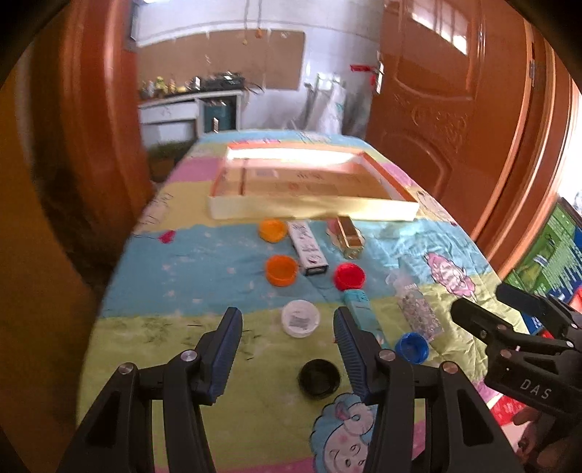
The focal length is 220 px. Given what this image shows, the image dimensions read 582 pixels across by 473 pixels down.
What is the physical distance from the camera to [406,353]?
15.8cm

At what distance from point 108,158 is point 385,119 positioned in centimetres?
109.9

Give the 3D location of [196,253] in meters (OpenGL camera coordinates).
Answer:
(-0.099, 0.002, -0.225)

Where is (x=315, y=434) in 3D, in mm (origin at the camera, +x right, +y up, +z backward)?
(18, -123, -115)

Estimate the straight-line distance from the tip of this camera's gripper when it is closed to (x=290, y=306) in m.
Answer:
0.057

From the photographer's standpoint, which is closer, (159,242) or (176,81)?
(159,242)

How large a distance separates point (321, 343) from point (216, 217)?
193 millimetres

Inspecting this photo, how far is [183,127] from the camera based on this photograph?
1.608 m

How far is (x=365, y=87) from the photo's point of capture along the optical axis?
1.250 m

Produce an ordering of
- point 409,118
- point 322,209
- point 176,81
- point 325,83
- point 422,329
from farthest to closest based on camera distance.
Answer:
point 325,83 → point 176,81 → point 409,118 → point 322,209 → point 422,329

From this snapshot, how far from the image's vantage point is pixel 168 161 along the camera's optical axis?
5.111ft

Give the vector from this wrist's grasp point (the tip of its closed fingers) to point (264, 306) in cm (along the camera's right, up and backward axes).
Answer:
(-2.1, -1.0, -6.0)

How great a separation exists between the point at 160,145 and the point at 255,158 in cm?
185.5

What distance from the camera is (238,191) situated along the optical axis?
0.315 meters

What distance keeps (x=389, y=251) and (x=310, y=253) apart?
104 mm

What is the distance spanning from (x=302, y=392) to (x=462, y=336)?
17.5cm

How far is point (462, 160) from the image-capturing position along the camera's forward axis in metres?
0.500

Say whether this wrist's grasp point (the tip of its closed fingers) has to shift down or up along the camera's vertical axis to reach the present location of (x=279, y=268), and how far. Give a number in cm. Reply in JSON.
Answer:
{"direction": "up", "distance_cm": 2.1}

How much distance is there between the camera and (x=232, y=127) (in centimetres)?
156.3

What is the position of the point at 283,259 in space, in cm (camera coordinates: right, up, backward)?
(-0.5, -0.4, -21.8)

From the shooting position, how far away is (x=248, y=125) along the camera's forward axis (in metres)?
1.849

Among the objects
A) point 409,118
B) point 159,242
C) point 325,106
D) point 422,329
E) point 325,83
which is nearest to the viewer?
point 422,329

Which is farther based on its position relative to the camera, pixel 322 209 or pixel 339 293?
pixel 322 209

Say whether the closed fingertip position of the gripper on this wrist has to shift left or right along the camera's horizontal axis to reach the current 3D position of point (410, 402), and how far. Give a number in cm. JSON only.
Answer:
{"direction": "right", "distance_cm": 3.8}

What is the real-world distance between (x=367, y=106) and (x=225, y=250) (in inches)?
65.75

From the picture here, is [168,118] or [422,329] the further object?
[168,118]

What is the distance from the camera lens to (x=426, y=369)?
0.068 metres
